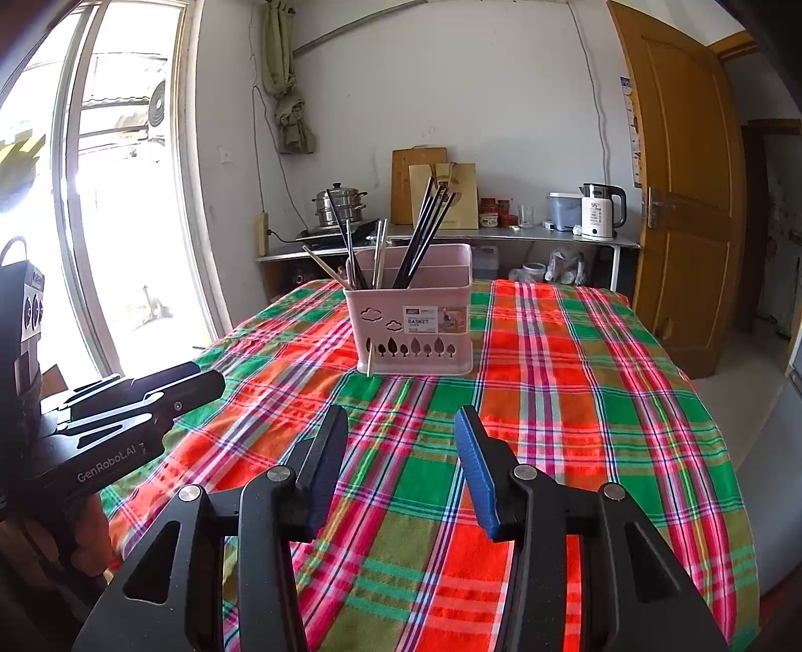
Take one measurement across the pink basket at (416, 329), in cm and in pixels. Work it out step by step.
Real size ~ 13.9 cm
Edge pixels: (349, 311), (469, 309)
Size in the image = sqrt((469 - 349)**2 + (311 - 309)**2) = 120 px
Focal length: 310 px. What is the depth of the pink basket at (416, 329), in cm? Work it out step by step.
Distance = focal length * real size / size in the image = 310 * 13.9 / 120 = 35.9 cm
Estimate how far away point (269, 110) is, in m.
1.31
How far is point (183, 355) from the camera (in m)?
2.00
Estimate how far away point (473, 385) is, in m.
0.34
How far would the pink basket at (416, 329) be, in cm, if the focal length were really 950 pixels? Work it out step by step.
Distance = focal length * real size / size in the image = 950 * 13.9 / 120 = 110.0 cm
